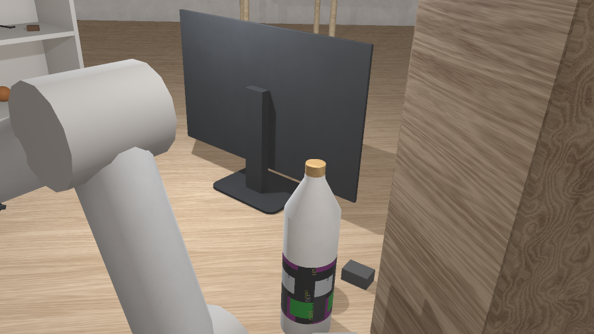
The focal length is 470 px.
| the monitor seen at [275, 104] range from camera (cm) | 111 |
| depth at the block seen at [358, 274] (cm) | 90 |
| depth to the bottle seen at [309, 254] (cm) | 70 |
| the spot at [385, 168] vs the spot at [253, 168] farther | spot at [385, 168] |
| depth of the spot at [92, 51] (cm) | 257 |
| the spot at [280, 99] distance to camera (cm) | 109 |
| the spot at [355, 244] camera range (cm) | 104 |
